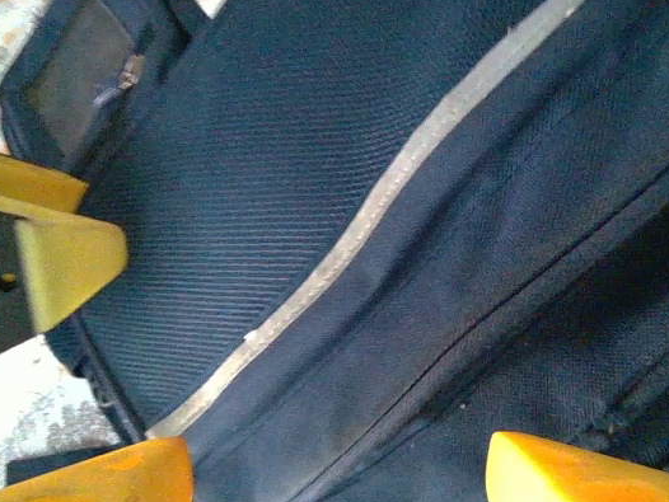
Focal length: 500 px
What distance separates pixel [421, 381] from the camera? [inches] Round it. 5 inches.
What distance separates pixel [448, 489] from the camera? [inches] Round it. 5 inches.
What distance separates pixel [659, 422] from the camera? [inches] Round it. 4 inches.
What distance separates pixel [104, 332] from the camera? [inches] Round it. 7 inches.
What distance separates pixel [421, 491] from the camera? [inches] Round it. 6 inches.
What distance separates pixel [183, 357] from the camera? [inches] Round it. 7 inches.
